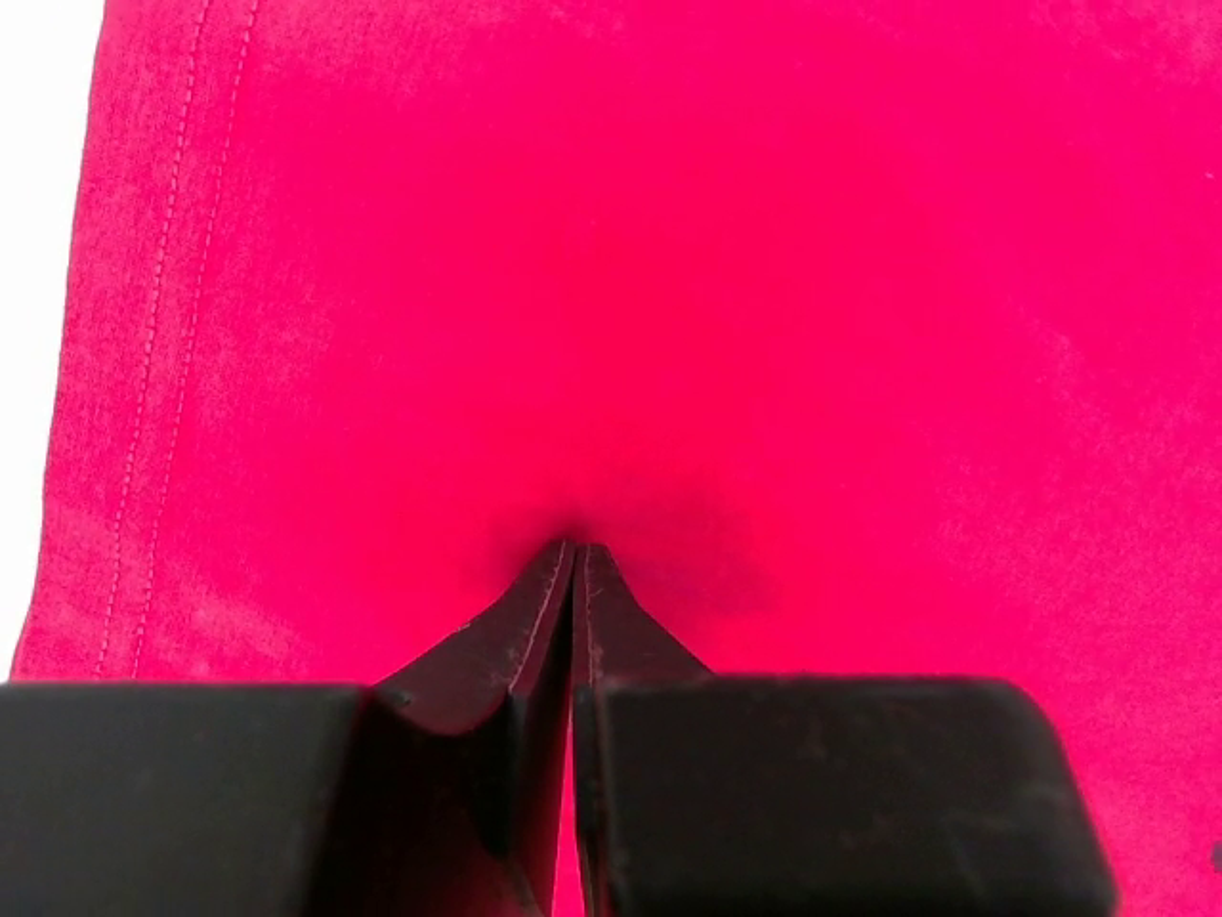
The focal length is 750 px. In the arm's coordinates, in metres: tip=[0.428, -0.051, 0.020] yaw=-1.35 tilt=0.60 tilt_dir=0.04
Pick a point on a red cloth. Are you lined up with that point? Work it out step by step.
Red cloth: pixel (816, 306)
Going straight down, the gripper lands at: (574, 548)
Offset right in the image ≈ 0.046 m
Offset up in the image ≈ 0.049 m
Image right, in the arm's axes = (cos(yaw), sin(yaw)) = (cos(-1.35), sin(-1.35)) = (0.219, -0.976)
Image up, in the arm's axes = (-sin(yaw), cos(yaw)) = (0.976, 0.219)
Move = offset right × image right + offset up × image up = 0.046 × (0.219, -0.976) + 0.049 × (0.976, 0.219) = (0.058, -0.034) m
Target = tip + move = (0.428, -0.051) + (0.058, -0.034) = (0.486, -0.085) m
Length of the move = √(0.058² + (-0.034)²) = 0.067 m
Lined up (within 0.02 m)? 0.067 ≥ 0.02, so no
